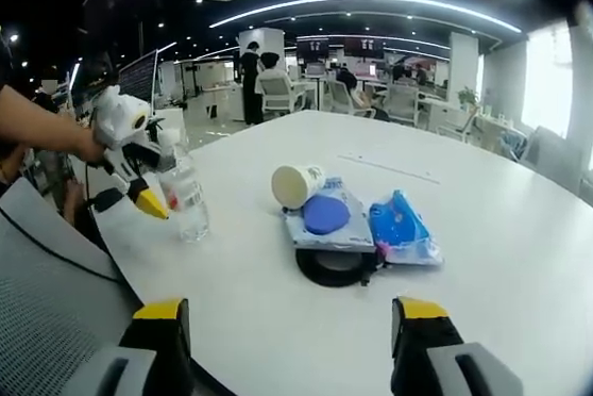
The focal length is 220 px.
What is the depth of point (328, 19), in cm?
421.3
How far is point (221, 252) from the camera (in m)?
0.32
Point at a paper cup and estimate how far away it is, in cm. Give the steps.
Pixel: (295, 185)
Endpoints: (299, 166), (299, 208)
Span in pixels = 208 - 166 = 42 px
Actual span ≈ 6.6 cm
Depth = focal length * actual span / span in pixels = 220 * 6.6 / 42 = 34.6 cm
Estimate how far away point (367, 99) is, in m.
2.38
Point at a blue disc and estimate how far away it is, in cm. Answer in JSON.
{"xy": [325, 215], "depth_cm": 34.2}
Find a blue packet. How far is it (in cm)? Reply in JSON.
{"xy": [400, 229], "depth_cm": 30.3}
